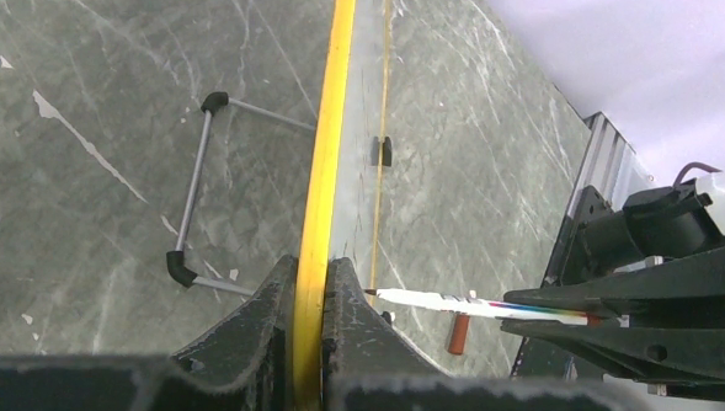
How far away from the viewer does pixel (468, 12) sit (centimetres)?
It's 71.9 centimetres away.
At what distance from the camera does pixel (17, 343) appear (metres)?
Somewhere near 0.275 metres.
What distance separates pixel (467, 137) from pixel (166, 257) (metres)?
I'd say 0.379 metres.
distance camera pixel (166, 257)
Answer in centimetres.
Maybe 34.2 centimetres.
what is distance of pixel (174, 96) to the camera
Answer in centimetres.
It's roughly 39.1 centimetres from the lens.
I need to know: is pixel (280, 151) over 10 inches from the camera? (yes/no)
yes
